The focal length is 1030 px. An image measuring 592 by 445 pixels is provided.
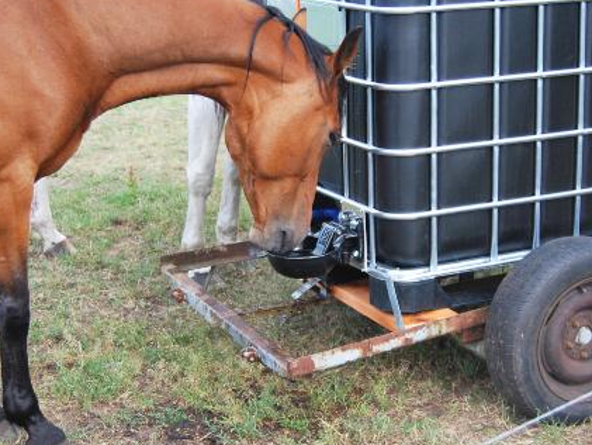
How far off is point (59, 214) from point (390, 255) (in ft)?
10.1

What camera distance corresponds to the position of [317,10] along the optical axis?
356cm

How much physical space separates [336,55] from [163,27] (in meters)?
0.54

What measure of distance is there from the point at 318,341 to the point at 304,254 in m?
0.74

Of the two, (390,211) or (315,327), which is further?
(315,327)

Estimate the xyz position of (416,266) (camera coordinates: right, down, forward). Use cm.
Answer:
(41, 15, 348)

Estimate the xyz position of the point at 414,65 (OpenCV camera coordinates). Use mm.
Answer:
(375, -498, 3267)

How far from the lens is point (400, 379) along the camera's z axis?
3.90 m

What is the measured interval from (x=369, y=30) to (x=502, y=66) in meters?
0.46

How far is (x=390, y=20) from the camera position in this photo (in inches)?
127

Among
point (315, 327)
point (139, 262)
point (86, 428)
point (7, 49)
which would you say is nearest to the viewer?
point (7, 49)

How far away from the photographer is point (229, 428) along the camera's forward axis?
358 cm

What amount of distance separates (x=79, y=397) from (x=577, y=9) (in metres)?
2.24

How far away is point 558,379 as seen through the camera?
3.56 meters

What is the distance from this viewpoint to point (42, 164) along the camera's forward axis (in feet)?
10.7

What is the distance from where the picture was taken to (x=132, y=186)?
635cm

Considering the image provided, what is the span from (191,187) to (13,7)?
1990 mm

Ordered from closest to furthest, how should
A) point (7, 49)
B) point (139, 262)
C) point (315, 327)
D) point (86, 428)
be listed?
point (7, 49) < point (86, 428) < point (315, 327) < point (139, 262)

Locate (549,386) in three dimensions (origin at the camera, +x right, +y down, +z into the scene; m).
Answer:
(0.86, 0.56, 3.51)

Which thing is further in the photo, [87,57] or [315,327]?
[315,327]

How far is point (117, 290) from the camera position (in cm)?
494

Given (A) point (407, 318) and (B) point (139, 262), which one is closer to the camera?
(A) point (407, 318)

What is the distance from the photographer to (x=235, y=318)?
3621mm
